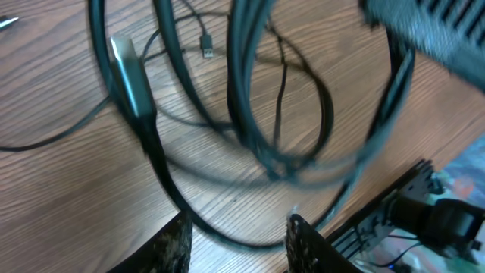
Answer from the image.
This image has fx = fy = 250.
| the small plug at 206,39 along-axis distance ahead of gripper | 30.0 cm |
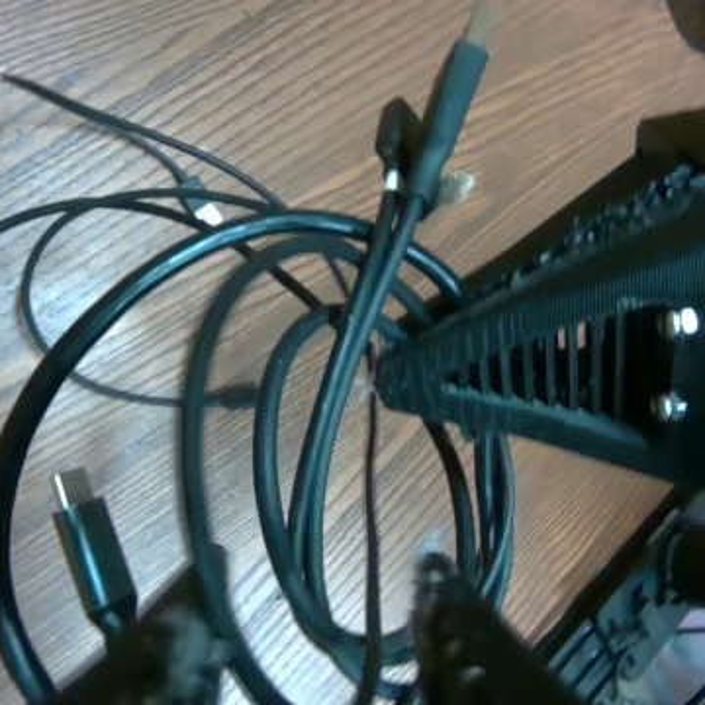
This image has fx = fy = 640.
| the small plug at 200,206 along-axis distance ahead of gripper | 30.7 cm |
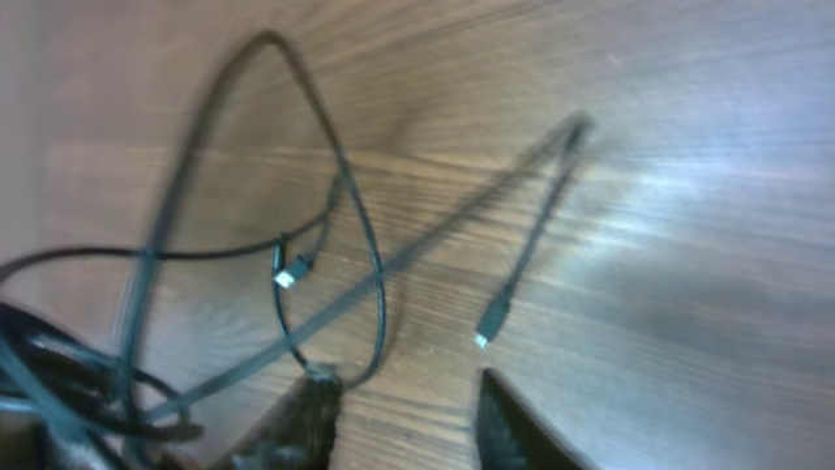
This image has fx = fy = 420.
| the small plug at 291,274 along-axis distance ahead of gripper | 24.2 cm |
